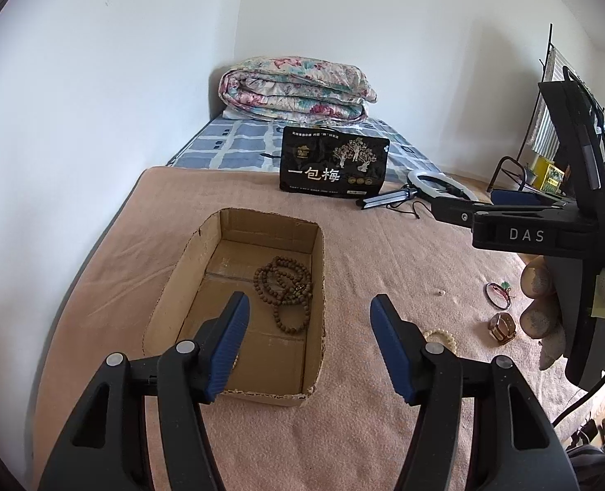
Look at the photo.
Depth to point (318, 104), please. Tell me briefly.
Approximately 1.066 m.
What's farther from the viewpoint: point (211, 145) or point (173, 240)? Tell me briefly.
I think point (211, 145).
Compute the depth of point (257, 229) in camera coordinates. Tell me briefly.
0.399 m from the camera.
